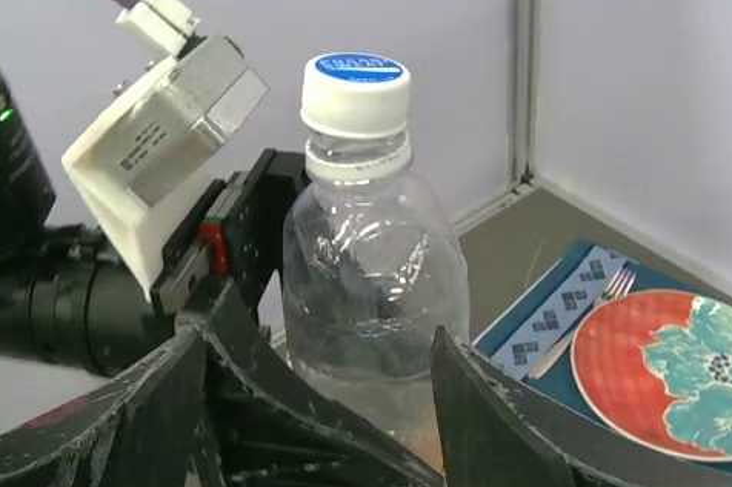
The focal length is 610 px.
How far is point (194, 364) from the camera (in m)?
0.136
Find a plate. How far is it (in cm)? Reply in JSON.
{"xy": [675, 367], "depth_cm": 65.5}
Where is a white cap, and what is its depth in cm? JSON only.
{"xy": [354, 94], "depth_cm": 15.7}
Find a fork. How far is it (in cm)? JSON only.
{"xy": [620, 283], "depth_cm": 76.0}
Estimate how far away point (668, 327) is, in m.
0.691
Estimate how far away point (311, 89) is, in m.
0.163
